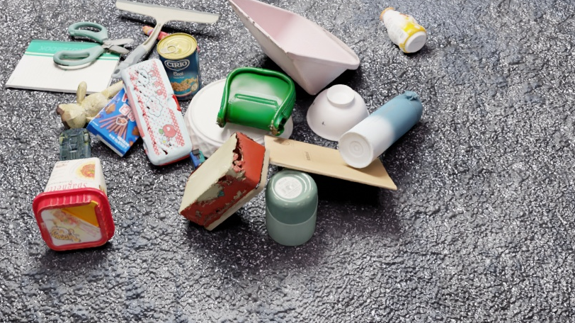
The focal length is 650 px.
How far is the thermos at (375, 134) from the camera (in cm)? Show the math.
Edges: (342, 159), (420, 101)
True size across the line of sight: about 16.7 cm
Size in the image = sqrt((420 - 342)^2 + (159 - 101)^2) = 97 px
Depth = focal length * true size / size in the image = 650 * 16.7 / 97 = 111.9 cm
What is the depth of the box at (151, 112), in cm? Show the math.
Edges: (141, 61), (174, 162)
True size across the line of sight: about 19.2 cm
Size in the image = sqrt((174 - 141)^2 + (162 - 61)^2) = 106 px
Depth = focal length * true size / size in the image = 650 * 19.2 / 106 = 117.7 cm
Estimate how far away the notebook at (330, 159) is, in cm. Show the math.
Edges: (267, 148), (388, 174)
True size across the line of sight: about 20.5 cm
Size in the image = sqrt((388 - 267)^2 + (174 - 148)^2) = 124 px
Depth = focal length * true size / size in the image = 650 * 20.5 / 124 = 107.5 cm
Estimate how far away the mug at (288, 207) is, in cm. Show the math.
Edges: (291, 170), (291, 246)
True size across the line of sight: about 12.1 cm
Size in the image = 246 - 170 = 76 px
Depth = focal length * true size / size in the image = 650 * 12.1 / 76 = 103.5 cm
